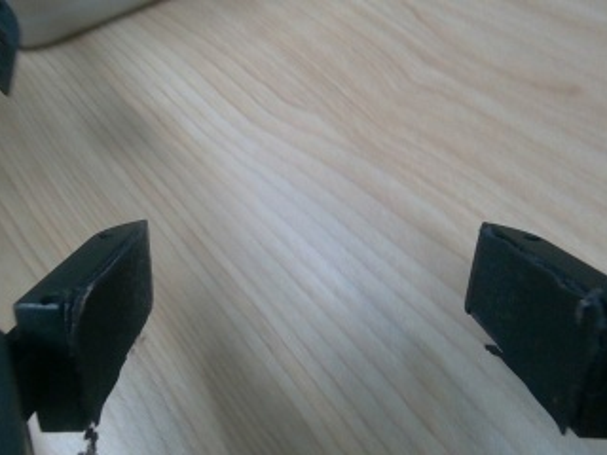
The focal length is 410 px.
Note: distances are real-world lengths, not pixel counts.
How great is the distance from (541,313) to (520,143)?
113 mm

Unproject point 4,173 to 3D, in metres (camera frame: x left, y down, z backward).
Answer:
(0.121, -0.022, -0.156)

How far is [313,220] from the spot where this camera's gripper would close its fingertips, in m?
0.034

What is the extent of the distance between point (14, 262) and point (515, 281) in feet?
0.490

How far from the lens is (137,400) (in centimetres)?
11.1

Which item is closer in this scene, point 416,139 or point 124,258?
point 124,258

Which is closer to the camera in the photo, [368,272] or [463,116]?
[368,272]

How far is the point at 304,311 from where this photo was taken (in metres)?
0.127

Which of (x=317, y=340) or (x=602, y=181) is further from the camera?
(x=602, y=181)

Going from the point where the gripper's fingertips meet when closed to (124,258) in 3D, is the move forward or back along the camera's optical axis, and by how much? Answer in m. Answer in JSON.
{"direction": "back", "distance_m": 0.037}

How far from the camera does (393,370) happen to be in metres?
0.118

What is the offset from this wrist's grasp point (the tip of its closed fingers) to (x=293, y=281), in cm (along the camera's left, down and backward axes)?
(0.3, 1.1, -2.0)

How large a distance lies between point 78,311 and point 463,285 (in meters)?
0.111

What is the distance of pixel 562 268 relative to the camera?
73mm

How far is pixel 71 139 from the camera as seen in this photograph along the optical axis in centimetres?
16.7

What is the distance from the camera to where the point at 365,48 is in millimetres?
202

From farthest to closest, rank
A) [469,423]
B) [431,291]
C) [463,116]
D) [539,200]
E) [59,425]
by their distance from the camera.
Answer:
[463,116], [539,200], [431,291], [469,423], [59,425]

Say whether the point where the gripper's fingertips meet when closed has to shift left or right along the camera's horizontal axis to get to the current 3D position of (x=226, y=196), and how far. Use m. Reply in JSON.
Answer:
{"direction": "left", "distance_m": 0.028}

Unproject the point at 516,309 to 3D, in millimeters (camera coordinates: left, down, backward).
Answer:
(-39, 15, -80)

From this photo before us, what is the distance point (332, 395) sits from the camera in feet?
0.373

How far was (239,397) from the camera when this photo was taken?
0.369 feet

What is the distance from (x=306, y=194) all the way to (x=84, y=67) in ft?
0.444

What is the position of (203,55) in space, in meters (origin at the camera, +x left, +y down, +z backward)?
(0.049, -0.085, -0.199)

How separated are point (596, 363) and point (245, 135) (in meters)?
0.137

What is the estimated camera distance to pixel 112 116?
17.5 cm

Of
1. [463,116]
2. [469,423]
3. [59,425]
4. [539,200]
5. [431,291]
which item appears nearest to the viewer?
[59,425]

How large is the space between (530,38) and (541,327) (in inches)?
7.19
